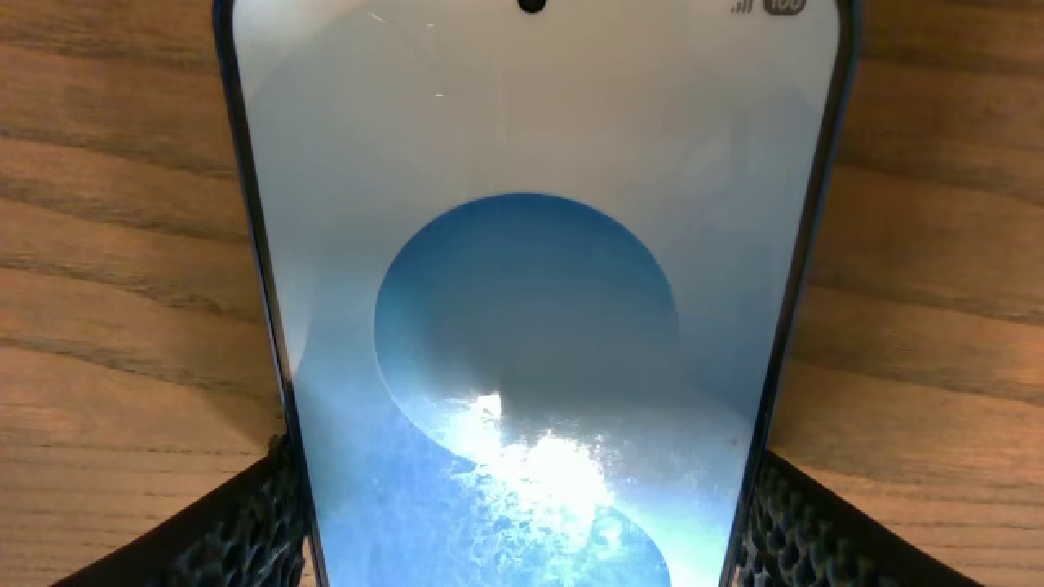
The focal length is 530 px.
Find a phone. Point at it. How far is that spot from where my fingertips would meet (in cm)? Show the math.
Where the fingertips would meet: pixel (520, 481), depth ~ 9.5 cm
Phone: pixel (534, 165), depth ~ 6.6 cm
Forward = object depth - fingertip depth = 6.6 - 9.5 = -2.9 cm
Right of the fingertips ~ 0.2 cm
Down from the fingertips ~ -5.0 cm
Total distance = sqrt(forward**2 + right**2 + down**2) = sqrt((-2.9)**2 + 0.2**2 + (-5.0)**2) = 5.8 cm
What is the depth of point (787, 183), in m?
0.067
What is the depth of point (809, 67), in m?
0.062
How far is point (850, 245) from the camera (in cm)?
7.9
